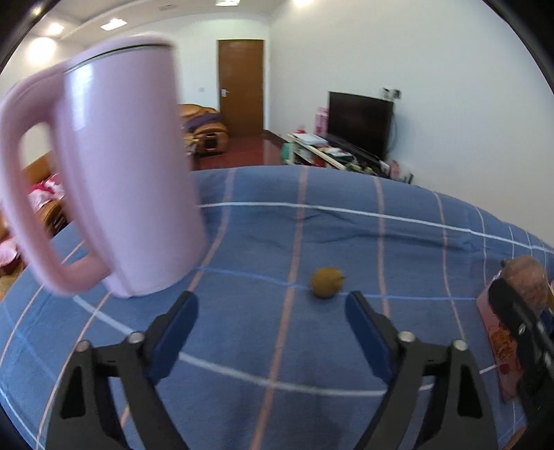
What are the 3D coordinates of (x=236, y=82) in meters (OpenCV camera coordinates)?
(-0.643, -2.898, 3.180)

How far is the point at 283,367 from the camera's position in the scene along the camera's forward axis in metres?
0.127

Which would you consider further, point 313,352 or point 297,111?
point 297,111

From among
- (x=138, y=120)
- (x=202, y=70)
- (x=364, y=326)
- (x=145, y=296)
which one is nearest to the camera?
(x=364, y=326)

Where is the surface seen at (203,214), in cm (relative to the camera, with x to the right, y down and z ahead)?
(-8.5, -2.8, 25.9)

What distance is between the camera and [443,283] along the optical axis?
0.176 meters

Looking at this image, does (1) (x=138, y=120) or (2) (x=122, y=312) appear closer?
(1) (x=138, y=120)

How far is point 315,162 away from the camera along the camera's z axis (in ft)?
5.877

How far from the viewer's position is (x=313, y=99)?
213.6 cm

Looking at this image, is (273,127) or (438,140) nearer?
(438,140)

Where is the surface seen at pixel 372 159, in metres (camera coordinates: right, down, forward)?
(0.725, -0.548, 1.315)

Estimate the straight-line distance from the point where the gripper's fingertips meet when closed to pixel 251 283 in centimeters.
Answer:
6.2

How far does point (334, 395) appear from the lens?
10.9cm

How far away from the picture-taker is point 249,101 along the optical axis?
3.495 meters

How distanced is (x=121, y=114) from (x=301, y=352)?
0.668 feet

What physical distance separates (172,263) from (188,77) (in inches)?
164.23

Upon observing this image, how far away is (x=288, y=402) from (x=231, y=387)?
3.9 centimetres

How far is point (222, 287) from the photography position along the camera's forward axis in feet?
0.607

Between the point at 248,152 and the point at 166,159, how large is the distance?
10.198 ft

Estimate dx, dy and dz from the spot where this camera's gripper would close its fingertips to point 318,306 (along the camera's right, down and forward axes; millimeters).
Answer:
(40, 24, 38)

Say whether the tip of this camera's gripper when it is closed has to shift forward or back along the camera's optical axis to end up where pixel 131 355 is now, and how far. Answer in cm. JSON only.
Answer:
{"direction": "back", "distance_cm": 7.7}

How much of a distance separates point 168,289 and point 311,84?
2.767m

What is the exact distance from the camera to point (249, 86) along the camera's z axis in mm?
3304

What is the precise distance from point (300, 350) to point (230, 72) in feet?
14.212

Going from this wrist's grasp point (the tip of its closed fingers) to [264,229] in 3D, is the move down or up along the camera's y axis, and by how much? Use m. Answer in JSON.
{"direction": "up", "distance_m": 0.043}

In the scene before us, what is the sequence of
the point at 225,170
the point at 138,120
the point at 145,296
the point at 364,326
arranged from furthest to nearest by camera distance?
the point at 225,170
the point at 145,296
the point at 138,120
the point at 364,326

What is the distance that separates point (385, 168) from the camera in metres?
1.203
